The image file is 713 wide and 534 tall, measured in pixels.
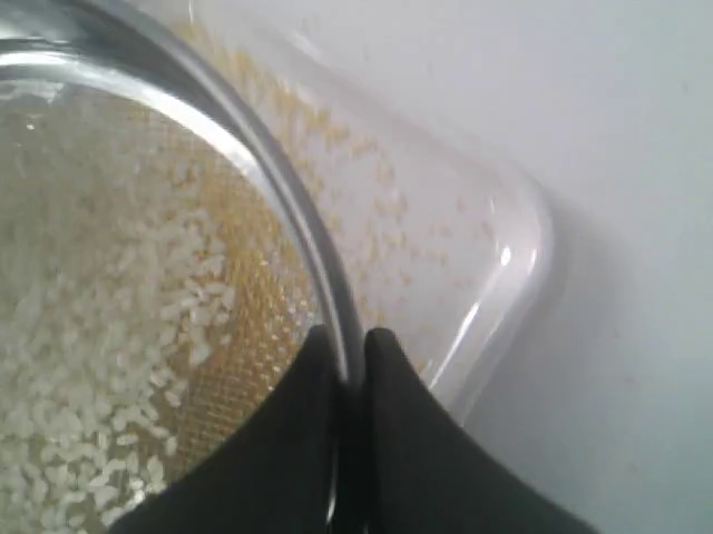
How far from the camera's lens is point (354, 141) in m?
0.208

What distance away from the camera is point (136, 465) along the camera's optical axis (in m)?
0.131

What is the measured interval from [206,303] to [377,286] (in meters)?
0.073

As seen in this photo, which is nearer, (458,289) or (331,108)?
(458,289)

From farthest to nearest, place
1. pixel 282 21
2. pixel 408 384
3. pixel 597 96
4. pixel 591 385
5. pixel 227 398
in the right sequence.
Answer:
pixel 282 21 > pixel 597 96 > pixel 591 385 > pixel 227 398 > pixel 408 384

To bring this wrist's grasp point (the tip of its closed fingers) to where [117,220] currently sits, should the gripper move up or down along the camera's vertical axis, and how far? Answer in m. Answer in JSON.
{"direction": "up", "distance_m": 0.038}

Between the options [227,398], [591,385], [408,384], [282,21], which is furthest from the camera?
[282,21]

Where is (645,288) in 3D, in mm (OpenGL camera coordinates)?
(96, -15, -182)

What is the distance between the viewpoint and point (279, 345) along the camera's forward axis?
135mm

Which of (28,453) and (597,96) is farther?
(597,96)

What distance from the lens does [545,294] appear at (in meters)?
0.186

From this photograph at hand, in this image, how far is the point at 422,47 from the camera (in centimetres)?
21.4

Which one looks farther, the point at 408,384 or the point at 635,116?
the point at 635,116

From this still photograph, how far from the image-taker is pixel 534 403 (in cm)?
17.9

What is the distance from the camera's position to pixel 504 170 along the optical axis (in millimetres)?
194

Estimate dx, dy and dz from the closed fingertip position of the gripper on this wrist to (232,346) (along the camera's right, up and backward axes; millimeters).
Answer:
(-30, 7, -15)

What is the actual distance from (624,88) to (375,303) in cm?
11.8

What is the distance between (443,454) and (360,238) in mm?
126

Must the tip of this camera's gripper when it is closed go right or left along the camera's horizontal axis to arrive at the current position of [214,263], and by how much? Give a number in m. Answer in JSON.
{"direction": "left", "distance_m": 0.035}

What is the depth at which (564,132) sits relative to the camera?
198 mm

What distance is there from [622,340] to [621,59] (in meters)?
0.101

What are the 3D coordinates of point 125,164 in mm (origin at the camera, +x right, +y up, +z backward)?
(-59, 21, -143)

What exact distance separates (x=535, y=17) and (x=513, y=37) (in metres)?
0.011

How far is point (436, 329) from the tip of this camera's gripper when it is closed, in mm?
72

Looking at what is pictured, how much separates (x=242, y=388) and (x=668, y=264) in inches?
5.62

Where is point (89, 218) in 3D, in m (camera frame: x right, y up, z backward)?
(-0.068, 0.007, -0.142)

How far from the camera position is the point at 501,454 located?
177 mm
